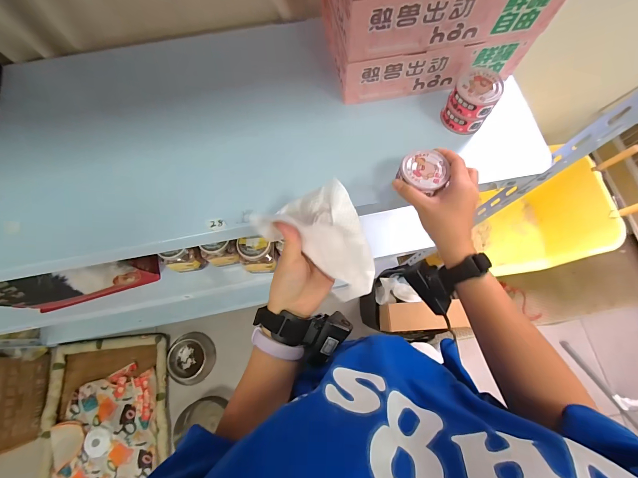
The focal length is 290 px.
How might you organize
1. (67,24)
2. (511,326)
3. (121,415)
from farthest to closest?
1. (121,415)
2. (67,24)
3. (511,326)

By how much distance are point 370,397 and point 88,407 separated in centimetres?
130.4

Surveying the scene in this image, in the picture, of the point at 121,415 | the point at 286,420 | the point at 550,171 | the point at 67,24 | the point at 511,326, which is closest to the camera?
the point at 286,420

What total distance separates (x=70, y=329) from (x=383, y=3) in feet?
4.655

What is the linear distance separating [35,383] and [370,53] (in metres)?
1.506

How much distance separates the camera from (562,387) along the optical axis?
29.1 cm

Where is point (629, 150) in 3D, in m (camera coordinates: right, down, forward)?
(1.084, -0.308, 1.025)

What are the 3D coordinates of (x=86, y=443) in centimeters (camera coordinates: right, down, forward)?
(-81.8, 72.1, 103.6)

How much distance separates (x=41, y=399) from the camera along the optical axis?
107.7 cm

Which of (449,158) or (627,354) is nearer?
(449,158)

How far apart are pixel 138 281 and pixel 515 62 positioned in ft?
2.973

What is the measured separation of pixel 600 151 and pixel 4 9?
6.291 ft

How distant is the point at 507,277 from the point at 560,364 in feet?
3.613

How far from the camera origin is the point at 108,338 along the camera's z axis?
1188 mm

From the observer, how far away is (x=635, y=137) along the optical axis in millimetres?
1198

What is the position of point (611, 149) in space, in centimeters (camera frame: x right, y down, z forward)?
(125.8, -38.7, 126.4)

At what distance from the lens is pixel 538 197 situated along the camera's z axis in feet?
4.444

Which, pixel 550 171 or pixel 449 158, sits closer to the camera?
pixel 449 158

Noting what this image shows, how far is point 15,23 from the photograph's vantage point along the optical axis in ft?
1.540

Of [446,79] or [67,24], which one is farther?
[67,24]

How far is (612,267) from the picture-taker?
50.32 inches

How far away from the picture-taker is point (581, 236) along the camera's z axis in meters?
1.187

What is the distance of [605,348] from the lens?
3.963 feet
